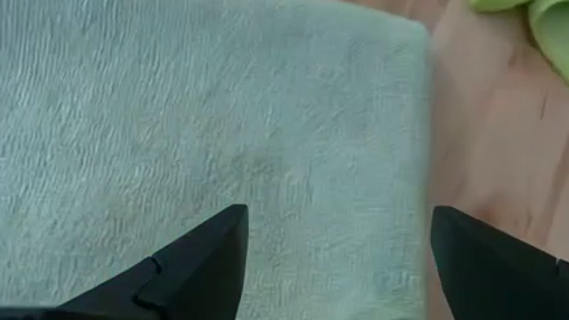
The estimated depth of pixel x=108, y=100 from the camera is 20 centimetres.
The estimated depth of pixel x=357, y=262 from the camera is 19 centimetres.
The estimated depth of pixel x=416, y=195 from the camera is 20 centimetres.
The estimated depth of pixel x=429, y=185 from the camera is 20 centimetres.
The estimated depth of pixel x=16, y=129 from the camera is 19 centimetres.
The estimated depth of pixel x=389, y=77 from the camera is 21 centimetres.
